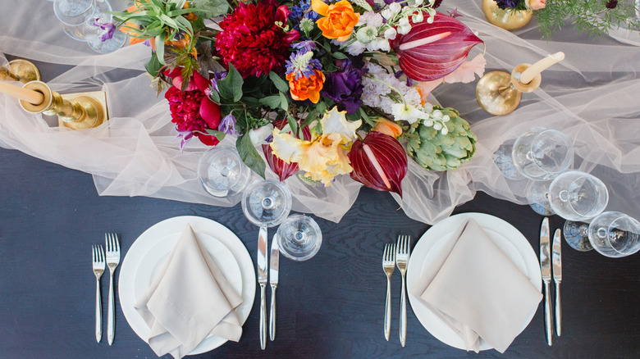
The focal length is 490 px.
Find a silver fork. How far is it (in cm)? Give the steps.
Pixel: (112, 269)
Edge pixels: (110, 344), (112, 233)
Span in pixels = √((112 - 110)² + (344 - 233)²) = 111 px
Physical span ≈ 21.6 cm
Distance = focal length · physical span / span in pixels = 490 · 21.6 / 111 = 95.4 cm
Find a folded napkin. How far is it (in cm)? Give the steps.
Pixel: (477, 290)
Edge pixels: (445, 246), (515, 336)
Span in pixels = √((515 - 445)² + (336 - 246)²) = 114 px
Physical span ≈ 21.3 cm
Distance = focal length · physical span / span in pixels = 490 · 21.3 / 114 = 91.6 cm
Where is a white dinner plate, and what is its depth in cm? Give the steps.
Pixel: (436, 246)
Edge pixels: (412, 305), (518, 231)
Span in pixels = √((518 - 412)² + (305 - 231)²) = 129 px
Physical span ≈ 24.5 cm
Distance = focal length · physical span / span in pixels = 490 · 24.5 / 129 = 93.1 cm
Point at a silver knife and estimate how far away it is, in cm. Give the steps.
Pixel: (546, 276)
Edge pixels: (545, 217), (550, 345)
Span in pixels = √((550 - 545)² + (345 - 217)²) = 128 px
Physical span ≈ 24.3 cm
Distance = focal length · physical span / span in pixels = 490 · 24.3 / 128 = 93.0 cm
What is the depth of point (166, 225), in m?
0.940
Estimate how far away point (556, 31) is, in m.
0.871
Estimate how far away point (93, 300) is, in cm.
96.0
